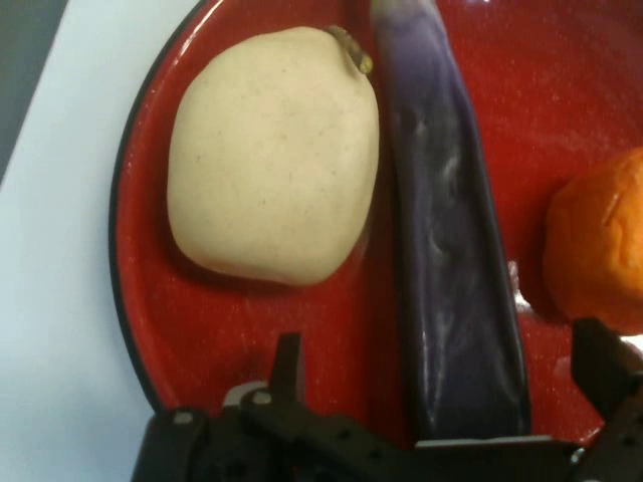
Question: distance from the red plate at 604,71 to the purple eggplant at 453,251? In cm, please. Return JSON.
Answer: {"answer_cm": 10.9}

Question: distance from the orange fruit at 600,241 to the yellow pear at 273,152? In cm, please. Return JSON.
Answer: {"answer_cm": 10.4}

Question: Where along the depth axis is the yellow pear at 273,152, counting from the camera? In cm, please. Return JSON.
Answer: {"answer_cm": 17.4}

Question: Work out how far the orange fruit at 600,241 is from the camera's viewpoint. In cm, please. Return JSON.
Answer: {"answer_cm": 18.9}

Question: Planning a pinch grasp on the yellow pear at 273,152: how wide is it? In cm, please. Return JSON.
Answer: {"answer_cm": 6.4}

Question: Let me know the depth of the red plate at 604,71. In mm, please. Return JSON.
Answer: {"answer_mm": 243}

